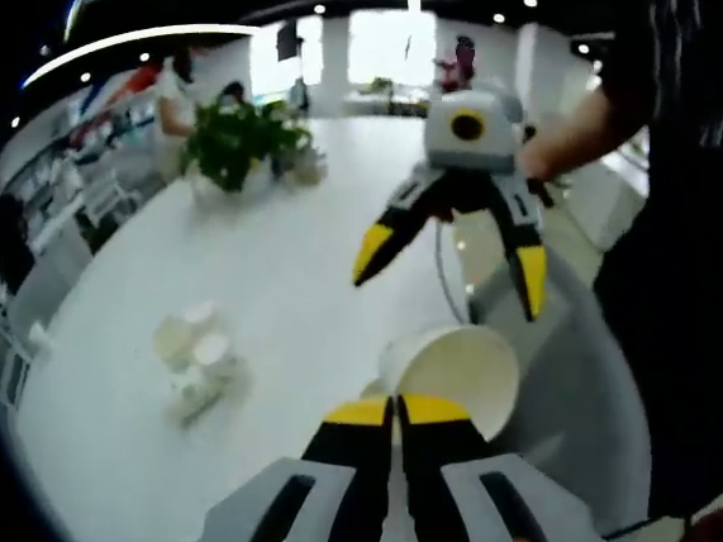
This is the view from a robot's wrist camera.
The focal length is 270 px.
**Which is closest to the camera between the surface at (166, 331) and the surface at (521, 280)?**
the surface at (521, 280)

**Which is closest to the camera between the surface at (284, 161) and the surface at (394, 307)?**
the surface at (394, 307)

**Which is closest to the camera between the surface at (503, 61) and the surface at (338, 224)?**
the surface at (338, 224)

**Distance of the surface at (380, 313) from the lens?**
426 mm

**Work out how far the surface at (503, 61) is from the surface at (338, 224).**
4943 mm

**In the actual world, the surface at (166, 331) is how far from the surface at (380, 313)?**
336 mm

